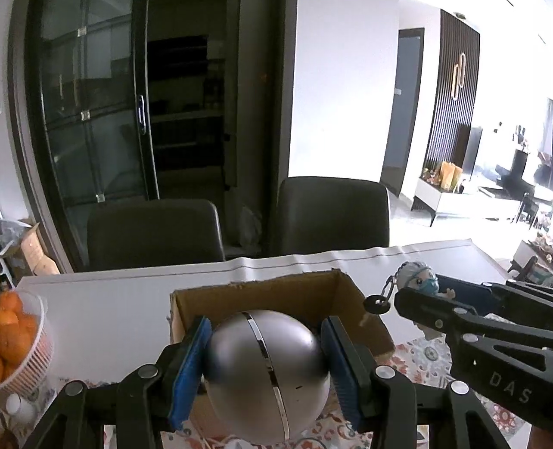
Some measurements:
(1) How far off is the spot at (475, 127) from whoever took this picture? No need to be exact. Answer in a sentence.
Solution: The photo places the spot at (475, 127) at a depth of 230 cm.
(2) distance from camera to the spot at (198, 78)? No need to be exact. Answer in a sentence.
Solution: The photo places the spot at (198, 78) at a depth of 260 cm.
(3) Is it the case that the spot at (135, 47) is closer to the camera than the spot at (427, 379)? Return a boolean.
Solution: False
(4) Distance from camera: which is greater, the spot at (269, 188) or the spot at (248, 361)? Answer in a sentence.
Solution: Of the two, the spot at (269, 188) and the spot at (248, 361), the farther is the spot at (269, 188).
(5) what is distance of the spot at (322, 221) to the camera
No need to be exact. Answer in a sentence.
Solution: Looking through the camera, the spot at (322, 221) is about 82 cm away.
(6) I want to know how far the spot at (198, 78) is from the spot at (135, 47). No need to be exact. Answer in a sentence.
Solution: The distance of the spot at (198, 78) from the spot at (135, 47) is about 181 cm.
